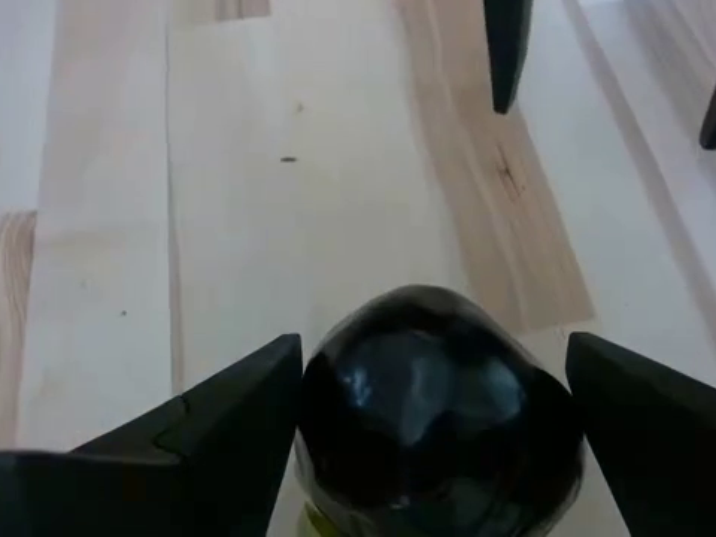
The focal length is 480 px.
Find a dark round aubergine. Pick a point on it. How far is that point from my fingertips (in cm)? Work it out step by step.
Where the fingertips would meet: at (434, 357), depth ≈ 11.0 cm
Dark round aubergine: at (430, 410), depth ≈ 8.8 cm
Ahead = object depth - fingertip depth = 8.8 - 11.0 = -2.2 cm
Right of the fingertips ≈ -0.3 cm
Down from the fingertips ≈ 0.6 cm
Distance = √(ahead² + right² + down²) = √((-2.2)² + (-0.3)² + 0.6²) = 2.3 cm
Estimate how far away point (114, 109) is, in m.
0.179
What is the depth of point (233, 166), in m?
0.171
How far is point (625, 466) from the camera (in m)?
0.085
